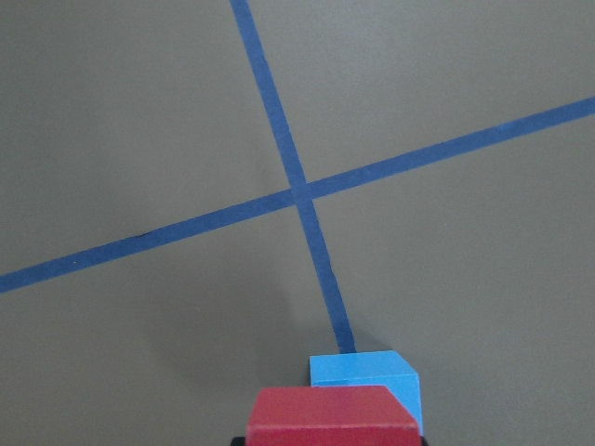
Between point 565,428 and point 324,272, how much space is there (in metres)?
0.162

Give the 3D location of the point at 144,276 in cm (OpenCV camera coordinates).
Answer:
(-8.9, 3.0, 25.0)

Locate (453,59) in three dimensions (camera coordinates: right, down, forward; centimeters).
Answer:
(9.3, -9.8, 25.7)

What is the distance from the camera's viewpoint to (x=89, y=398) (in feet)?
0.806

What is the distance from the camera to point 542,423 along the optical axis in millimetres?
243

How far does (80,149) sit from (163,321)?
0.371ft

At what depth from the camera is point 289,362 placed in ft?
0.809

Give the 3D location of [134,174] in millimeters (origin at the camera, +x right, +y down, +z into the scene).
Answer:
(-96, -30, 254)

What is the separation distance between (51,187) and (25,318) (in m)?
0.077

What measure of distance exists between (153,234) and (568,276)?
0.241 m

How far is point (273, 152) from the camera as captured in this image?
25.4 cm

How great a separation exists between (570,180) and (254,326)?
20.3 cm

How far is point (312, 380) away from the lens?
0.207m

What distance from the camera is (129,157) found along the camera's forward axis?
25.5cm

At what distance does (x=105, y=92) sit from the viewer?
0.844ft

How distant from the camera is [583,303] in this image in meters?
0.247

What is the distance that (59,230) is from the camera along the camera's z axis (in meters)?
0.252

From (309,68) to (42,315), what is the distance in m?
0.213
